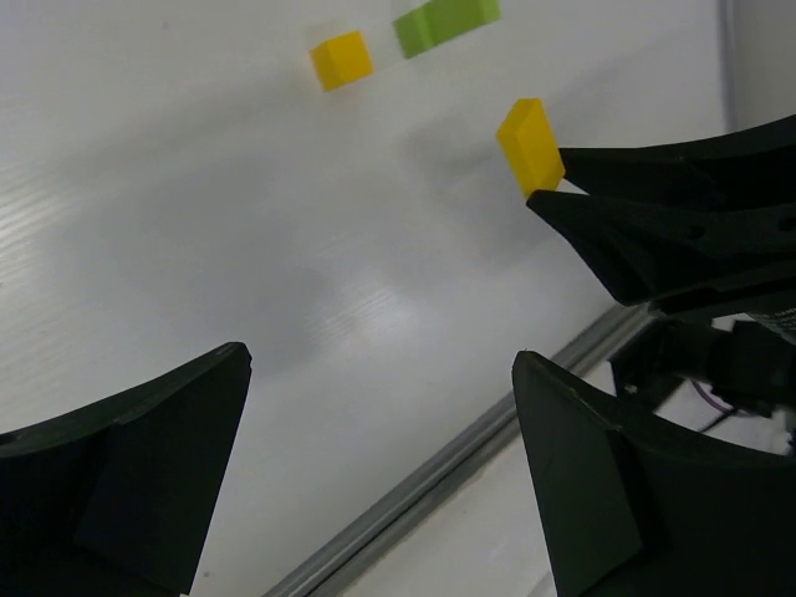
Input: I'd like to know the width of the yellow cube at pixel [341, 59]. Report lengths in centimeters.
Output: 3.3 centimeters
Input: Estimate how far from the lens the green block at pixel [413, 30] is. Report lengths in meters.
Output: 0.316 meters
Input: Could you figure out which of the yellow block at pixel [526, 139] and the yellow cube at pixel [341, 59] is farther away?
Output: the yellow cube
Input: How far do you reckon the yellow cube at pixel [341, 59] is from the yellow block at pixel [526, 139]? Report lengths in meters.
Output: 0.128 meters
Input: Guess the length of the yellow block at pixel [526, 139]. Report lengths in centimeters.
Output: 4.5 centimeters
